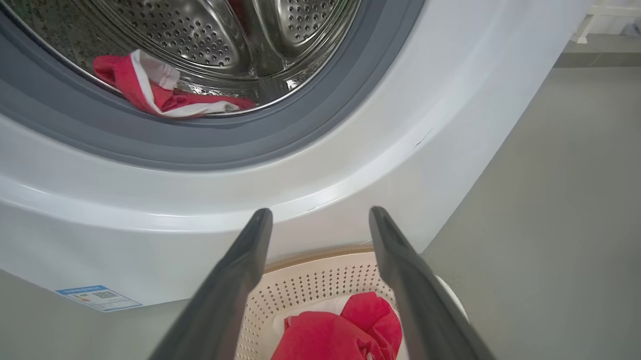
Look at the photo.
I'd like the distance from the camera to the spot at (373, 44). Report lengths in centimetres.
Roughly 17.7 centimetres
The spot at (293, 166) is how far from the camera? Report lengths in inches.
Roughly 10.1 inches
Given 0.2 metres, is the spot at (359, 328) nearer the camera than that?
No
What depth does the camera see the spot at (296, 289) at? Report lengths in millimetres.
Roughly 401 millimetres
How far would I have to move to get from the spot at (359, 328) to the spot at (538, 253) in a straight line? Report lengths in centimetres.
Roughly 44.6 centimetres
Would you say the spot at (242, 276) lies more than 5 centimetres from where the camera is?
Yes
